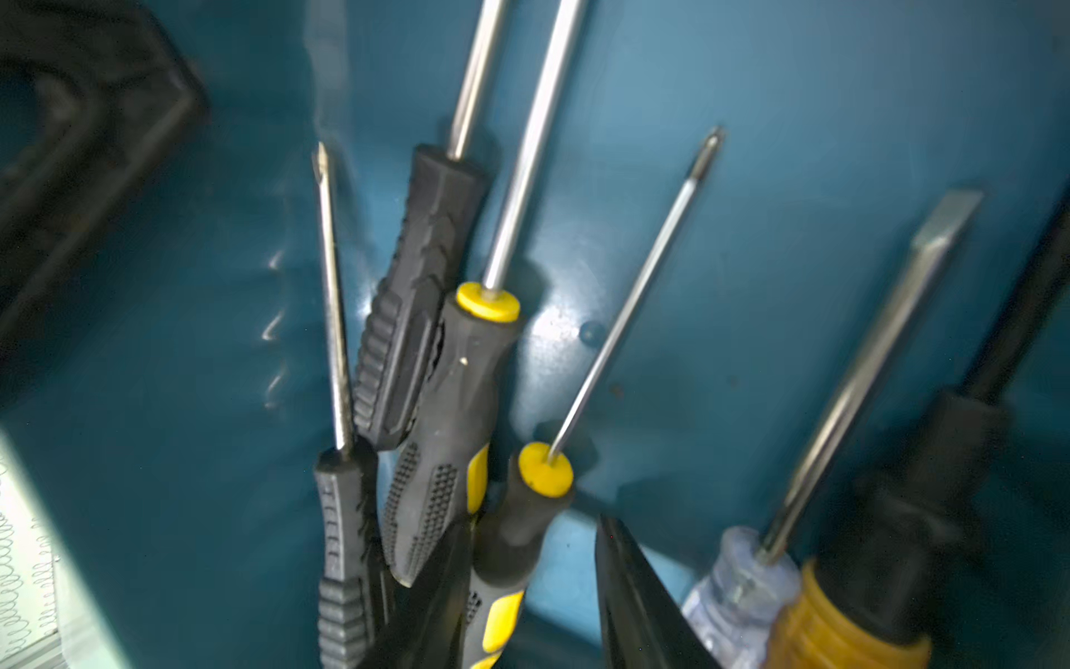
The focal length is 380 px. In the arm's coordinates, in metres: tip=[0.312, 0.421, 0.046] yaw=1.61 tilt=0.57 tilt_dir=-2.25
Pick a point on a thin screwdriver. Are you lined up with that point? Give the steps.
Thin screwdriver: pixel (544, 470)
Where the gripper would land: (531, 543)
Offset right in the image ≈ 0.003 m
Offset up in the image ≈ 0.018 m
Image right, in the arm's axes = (cos(yaw), sin(yaw)) = (cos(1.61), sin(1.61)) = (-0.039, 0.999)
Image up, in the arm's axes = (-sin(yaw), cos(yaw)) = (-0.999, -0.039)
Move = offset right · image right + offset up · image up = 0.003 · (-0.039, 0.999) + 0.018 · (-0.999, -0.039) = (-0.018, 0.002) m
Goal = tip + move = (0.312, 0.421) + (-0.018, 0.002) = (0.294, 0.423) m
Distance to move = √((-0.018)² + 0.002²) = 0.018 m
Lined up (within 0.02 m)? 0.018 < 0.02, so yes
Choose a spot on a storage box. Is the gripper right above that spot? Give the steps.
Storage box: pixel (782, 173)
Where the gripper would land: (531, 543)
Offset right in the image ≈ 0.048 m
Offset up in the image ≈ 0.080 m
Image right, in the arm's axes = (cos(yaw), sin(yaw)) = (cos(1.61), sin(1.61)) = (-0.039, 0.999)
Image up, in the arm's axes = (-sin(yaw), cos(yaw)) = (-0.999, -0.039)
Move = offset right · image right + offset up · image up = 0.048 · (-0.039, 0.999) + 0.080 · (-0.999, -0.039) = (-0.082, 0.045) m
Goal = tip + move = (0.312, 0.421) + (-0.082, 0.045) = (0.230, 0.466) m
Distance to move = √((-0.082)² + 0.045²) = 0.094 m
Lined up (within 0.02 m)? 0.094 ≥ 0.02, so no
